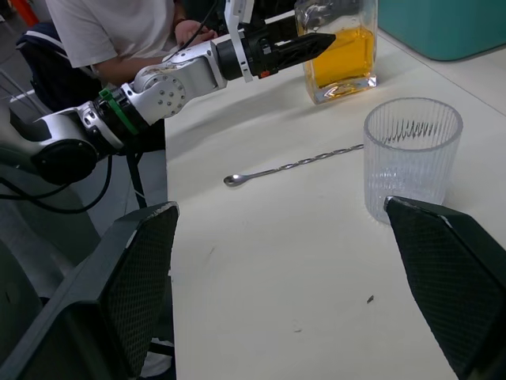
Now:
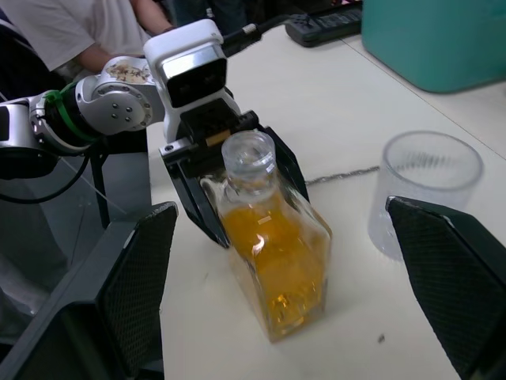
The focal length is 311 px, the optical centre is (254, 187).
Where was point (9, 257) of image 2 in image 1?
[61, 249]
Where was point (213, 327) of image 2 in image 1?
[215, 292]
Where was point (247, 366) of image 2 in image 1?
[245, 324]
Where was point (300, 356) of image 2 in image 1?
[292, 316]
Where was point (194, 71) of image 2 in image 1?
moved
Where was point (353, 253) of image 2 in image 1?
[349, 223]
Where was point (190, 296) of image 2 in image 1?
[196, 266]
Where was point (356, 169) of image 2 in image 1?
[357, 143]
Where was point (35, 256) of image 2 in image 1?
[83, 248]
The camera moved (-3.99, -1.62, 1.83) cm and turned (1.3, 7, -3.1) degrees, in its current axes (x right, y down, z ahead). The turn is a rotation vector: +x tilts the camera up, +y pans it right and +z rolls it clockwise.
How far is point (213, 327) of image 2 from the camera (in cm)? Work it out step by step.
Same point in image 1: (215, 292)
Lens distortion: small
Corrected for the turn = (215, 292) rotated by (-1.3, -7, 3.1) degrees = (169, 299)
Shift in x = 169 - 213 = -44 px
Pixels from centre = 169 - 254 = -85 px
Depth = (focal length · move right - pixels from centre · move ahead) / shift = (311 · (-3.99) - (-85) · 1.83) / (-44) = (-1240.89 - (-155.55)) / (-44) = -1085.34 / (-44) = 24.7 cm
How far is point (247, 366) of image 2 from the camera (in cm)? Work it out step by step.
Same point in image 1: (245, 324)
Lens distortion: small
Corrected for the turn = (245, 324) rotated by (-1.3, -7, 3.1) degrees = (199, 333)
Shift in x = 199 - 247 = -48 px
Pixels from centre = 199 - 254 = -55 px
Depth = (focal length · move right - pixels from centre · move ahead) / shift = (311 · (-3.99) - (-55) · 1.83) / (-48) = (-1240.89 - (-100.65)) / (-48) = -1140.24 / (-48) = 23.8 cm
